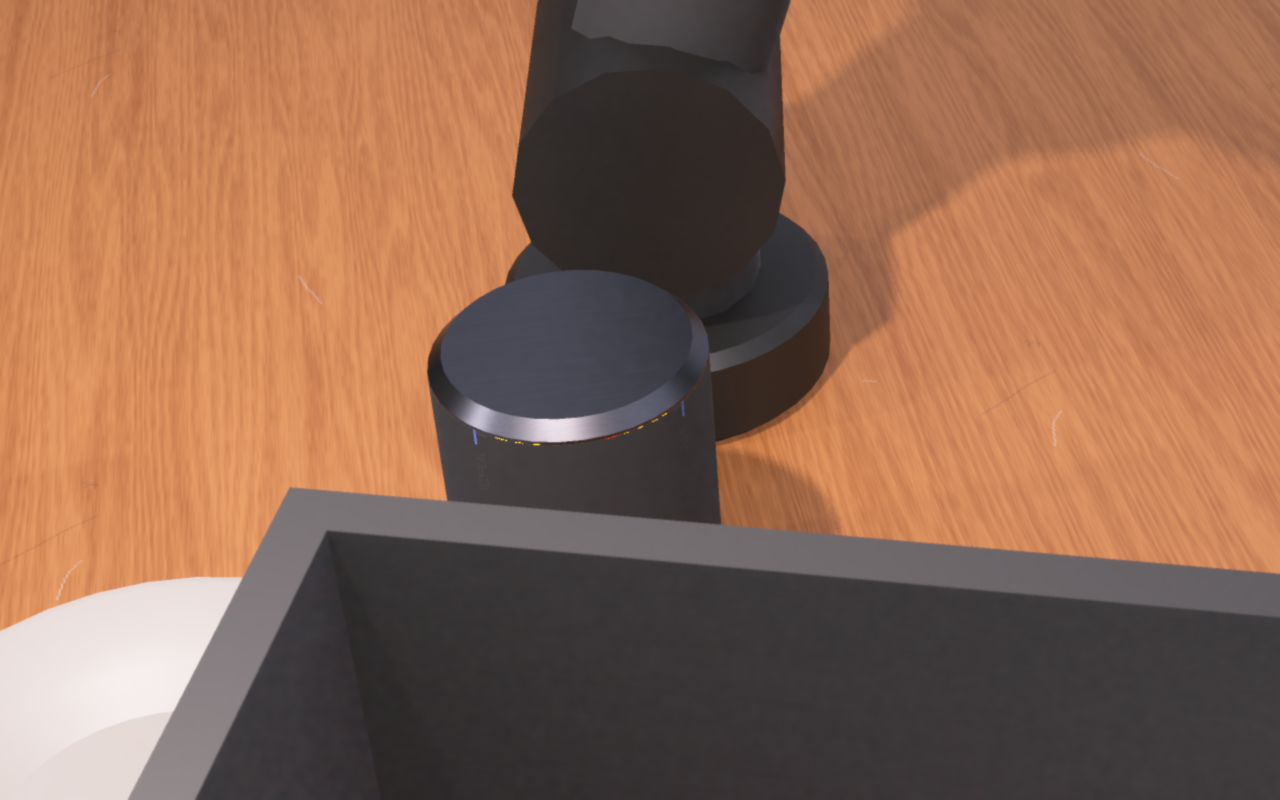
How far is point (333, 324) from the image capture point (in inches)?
32.38

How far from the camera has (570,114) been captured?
68.6cm

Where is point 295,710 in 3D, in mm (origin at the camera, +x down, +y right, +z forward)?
(50, -56, 382)

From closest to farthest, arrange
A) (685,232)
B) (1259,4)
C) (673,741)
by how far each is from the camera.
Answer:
(673,741) < (685,232) < (1259,4)

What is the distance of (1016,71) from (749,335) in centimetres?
24.3

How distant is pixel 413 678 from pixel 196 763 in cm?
6.4

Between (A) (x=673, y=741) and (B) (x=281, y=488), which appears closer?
(A) (x=673, y=741)

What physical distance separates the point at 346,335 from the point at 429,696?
41.9cm

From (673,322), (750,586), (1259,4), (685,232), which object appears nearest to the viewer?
(750,586)

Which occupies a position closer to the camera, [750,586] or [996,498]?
[750,586]

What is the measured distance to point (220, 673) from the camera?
36.5 cm

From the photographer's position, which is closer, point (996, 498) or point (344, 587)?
point (344, 587)

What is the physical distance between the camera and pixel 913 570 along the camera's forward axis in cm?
37.2

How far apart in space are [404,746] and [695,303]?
34.3 cm

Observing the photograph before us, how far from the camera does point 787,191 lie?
869 mm

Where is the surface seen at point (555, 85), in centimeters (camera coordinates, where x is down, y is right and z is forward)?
(-9.2, -2.5, 68.9)

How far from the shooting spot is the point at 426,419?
30.52 inches

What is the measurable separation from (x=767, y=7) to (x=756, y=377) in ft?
0.394

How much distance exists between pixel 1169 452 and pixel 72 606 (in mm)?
335

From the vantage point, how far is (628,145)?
27.25 inches

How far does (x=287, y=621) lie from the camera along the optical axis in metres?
0.375

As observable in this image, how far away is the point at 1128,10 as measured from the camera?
37.71 inches

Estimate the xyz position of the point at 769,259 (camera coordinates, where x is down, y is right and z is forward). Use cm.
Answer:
(-4.6, 4.2, 77.2)
